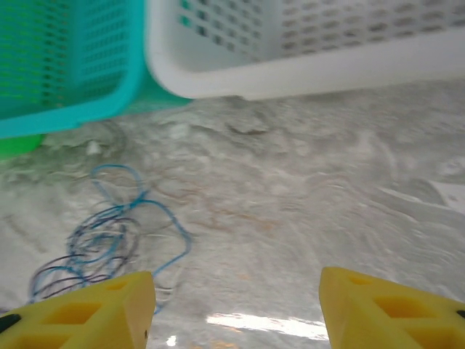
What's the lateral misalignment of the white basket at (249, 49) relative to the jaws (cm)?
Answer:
1.2 centimetres to the right
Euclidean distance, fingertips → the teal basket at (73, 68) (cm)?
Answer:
37.9 centimetres
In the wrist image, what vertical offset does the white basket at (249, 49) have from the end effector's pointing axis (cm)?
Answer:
6.7 centimetres up
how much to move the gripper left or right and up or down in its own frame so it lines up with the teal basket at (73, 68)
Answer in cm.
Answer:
20.5 centimetres to the left / 4.1 centimetres up
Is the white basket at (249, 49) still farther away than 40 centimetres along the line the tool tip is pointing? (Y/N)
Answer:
N
